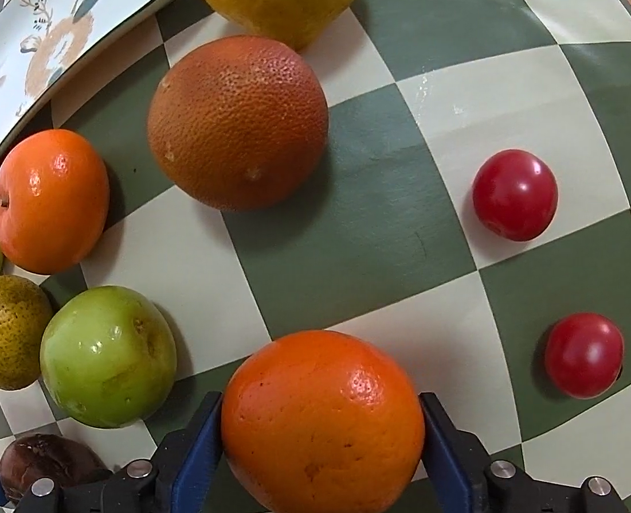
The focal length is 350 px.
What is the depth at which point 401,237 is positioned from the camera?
4.28 inches

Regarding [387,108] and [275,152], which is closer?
[275,152]

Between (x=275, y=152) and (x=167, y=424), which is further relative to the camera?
(x=167, y=424)

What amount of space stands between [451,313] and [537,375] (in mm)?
41

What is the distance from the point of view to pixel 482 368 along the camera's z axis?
0.104 m

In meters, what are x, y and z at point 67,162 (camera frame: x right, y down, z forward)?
(-0.084, -0.036, 0.097)

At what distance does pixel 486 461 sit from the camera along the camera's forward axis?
6.8cm

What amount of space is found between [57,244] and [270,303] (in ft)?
0.270

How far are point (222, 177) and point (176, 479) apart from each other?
2.91 inches

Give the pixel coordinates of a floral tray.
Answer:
(35, 54)

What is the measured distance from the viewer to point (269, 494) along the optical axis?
0.079 metres

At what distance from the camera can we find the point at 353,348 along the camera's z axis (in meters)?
0.089

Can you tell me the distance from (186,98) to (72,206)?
0.194 feet

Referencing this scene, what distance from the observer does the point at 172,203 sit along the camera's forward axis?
123 millimetres

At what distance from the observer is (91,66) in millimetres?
132

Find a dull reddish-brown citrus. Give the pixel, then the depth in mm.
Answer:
[236, 121], 80 mm

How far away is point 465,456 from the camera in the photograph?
0.070 meters

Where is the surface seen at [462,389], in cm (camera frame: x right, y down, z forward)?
(5.0, 4.3, 10.5)

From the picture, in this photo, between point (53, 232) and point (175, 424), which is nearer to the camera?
point (53, 232)
